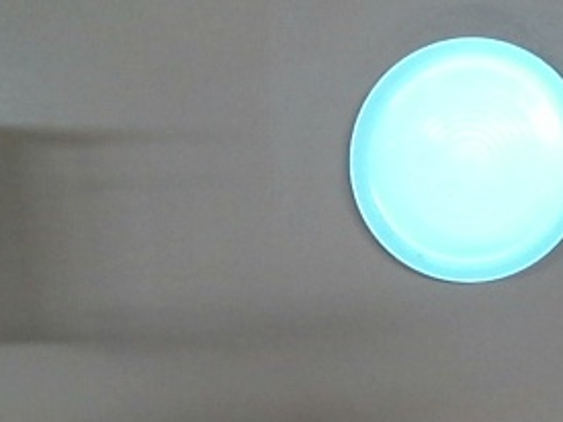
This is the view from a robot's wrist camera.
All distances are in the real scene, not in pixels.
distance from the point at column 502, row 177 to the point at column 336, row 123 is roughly 5 in
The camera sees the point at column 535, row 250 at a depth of 24 in.
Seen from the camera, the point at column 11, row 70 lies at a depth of 27 in.
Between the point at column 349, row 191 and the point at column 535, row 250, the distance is 6 in.
